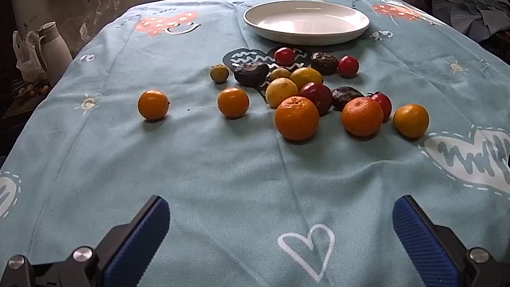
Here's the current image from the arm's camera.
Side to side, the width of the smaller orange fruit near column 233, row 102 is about 4 centimetres.
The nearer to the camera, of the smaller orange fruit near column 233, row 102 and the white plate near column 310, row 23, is the smaller orange fruit.
